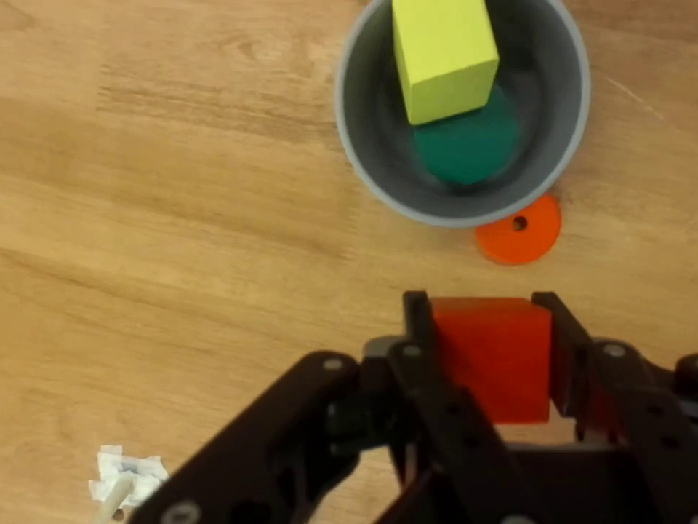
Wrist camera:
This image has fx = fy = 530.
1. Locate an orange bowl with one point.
There isn't an orange bowl in this view.
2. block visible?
yes
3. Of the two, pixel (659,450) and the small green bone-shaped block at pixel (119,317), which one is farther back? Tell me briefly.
This photo doesn't show any small green bone-shaped block.
